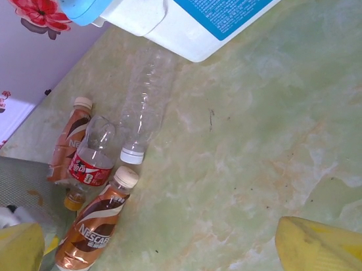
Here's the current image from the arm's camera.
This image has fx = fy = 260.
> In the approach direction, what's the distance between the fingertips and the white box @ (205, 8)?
0.208 m
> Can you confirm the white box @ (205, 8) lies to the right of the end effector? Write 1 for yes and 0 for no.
1
